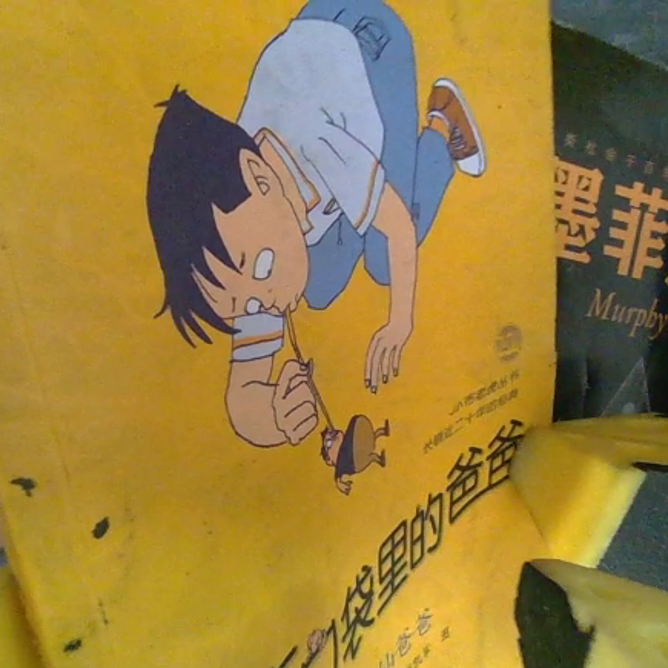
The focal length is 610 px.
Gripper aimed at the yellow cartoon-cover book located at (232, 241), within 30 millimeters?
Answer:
No
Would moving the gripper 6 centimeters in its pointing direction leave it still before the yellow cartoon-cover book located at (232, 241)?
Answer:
No
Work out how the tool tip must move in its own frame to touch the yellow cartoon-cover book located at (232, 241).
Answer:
11 millimeters to the left; 48 millimeters up; 28 millimeters forward
